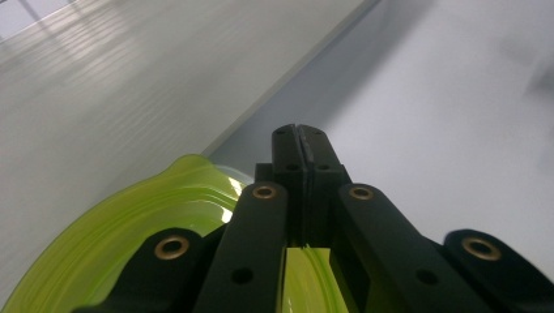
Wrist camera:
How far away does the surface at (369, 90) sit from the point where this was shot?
202mm.
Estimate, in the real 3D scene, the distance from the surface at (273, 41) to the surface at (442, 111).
129mm.
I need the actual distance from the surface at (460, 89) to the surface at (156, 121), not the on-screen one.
214mm.
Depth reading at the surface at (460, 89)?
210mm.
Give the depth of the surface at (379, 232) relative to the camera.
63mm.
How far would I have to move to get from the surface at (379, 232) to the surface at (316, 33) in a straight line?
173mm.
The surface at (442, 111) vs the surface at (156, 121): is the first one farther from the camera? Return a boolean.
True
